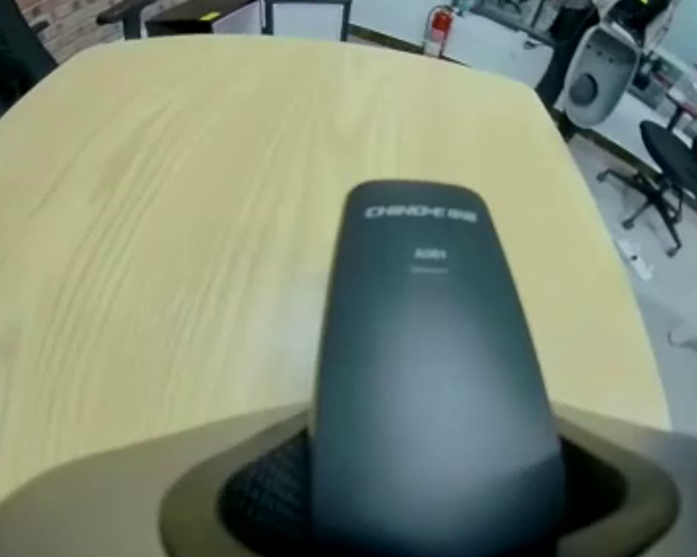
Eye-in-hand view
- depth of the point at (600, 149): 147 centimeters
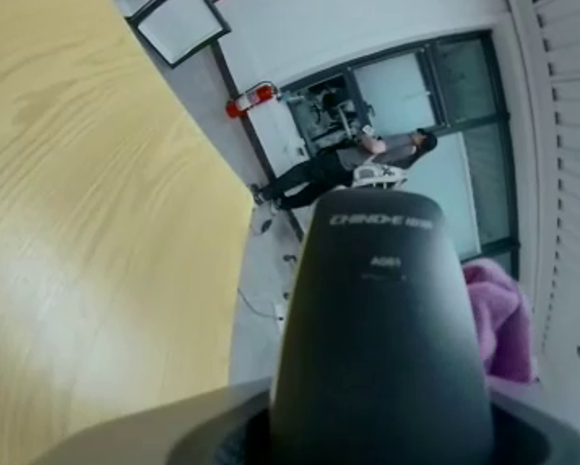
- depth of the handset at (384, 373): 7 centimeters
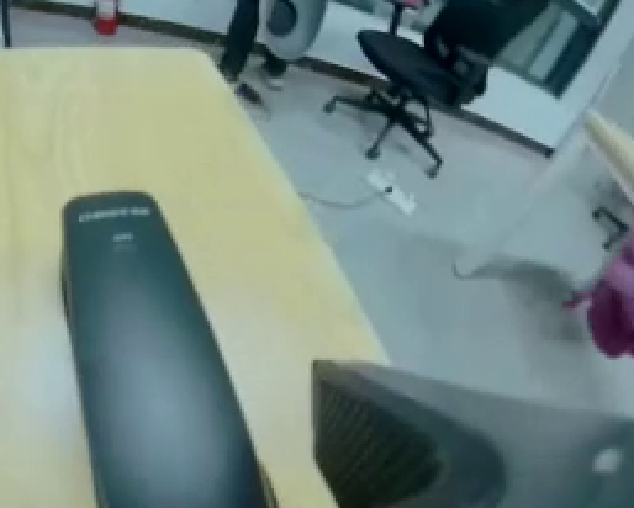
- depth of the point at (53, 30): 148 centimeters
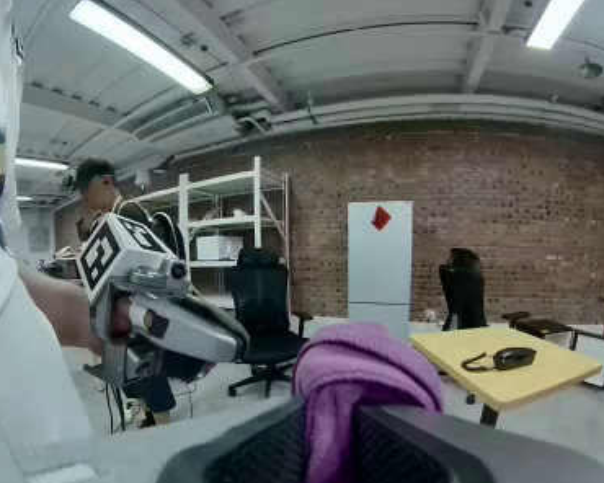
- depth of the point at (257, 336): 182 centimeters
